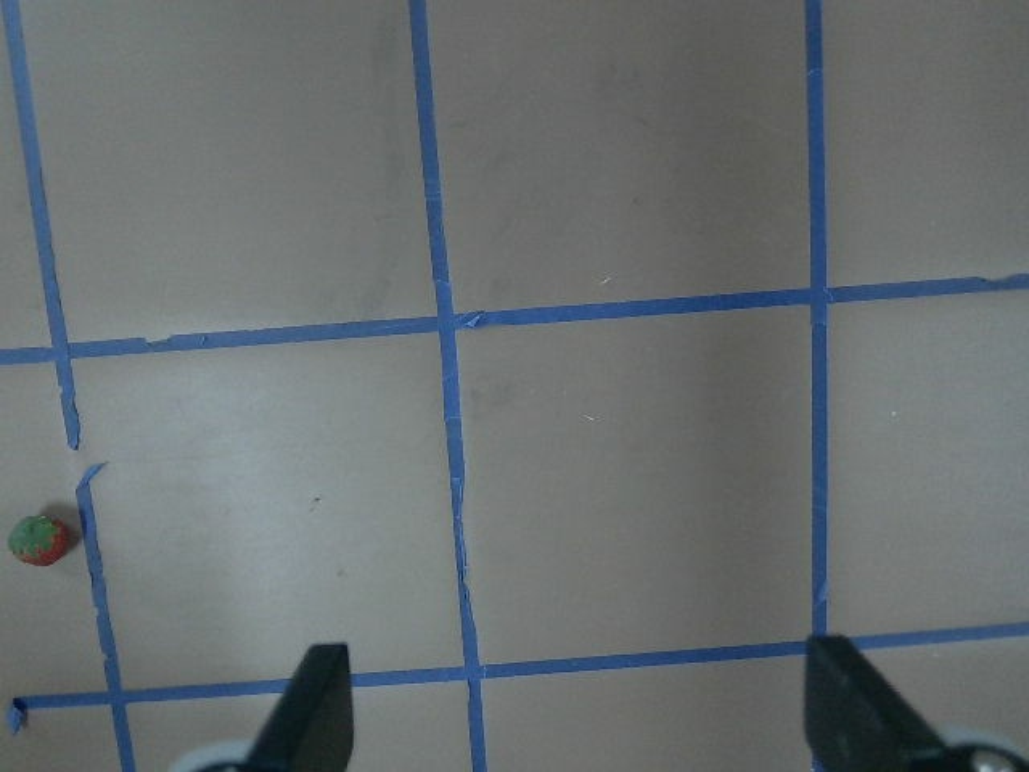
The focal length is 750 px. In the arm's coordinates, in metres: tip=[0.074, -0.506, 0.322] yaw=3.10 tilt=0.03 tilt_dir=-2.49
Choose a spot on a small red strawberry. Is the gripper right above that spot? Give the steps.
Small red strawberry: at (37, 539)
Where the gripper would land: (531, 434)
Gap right in the picture: about -0.308 m
Gap up in the picture: about -0.053 m
Picture right, in the arm's axes = (cos(yaw), sin(yaw)) = (cos(3.10), sin(3.10)) = (-0.999, 0.042)
Picture up, in the arm's axes = (-sin(yaw), cos(yaw)) = (-0.042, -0.999)
Move = gap right * picture right + gap up * picture up = -0.308 * (-0.999, 0.042) + (-0.053) * (-0.042, -0.999) = (0.310, 0.040) m
Target = tip + move = (0.074, -0.506) + (0.310, 0.040) = (0.384, -0.466) m
Length of the move = sqrt(0.310^2 + 0.040^2) = 0.313 m
Lined up (within 0.02 m)? 0.313 >= 0.02, so no
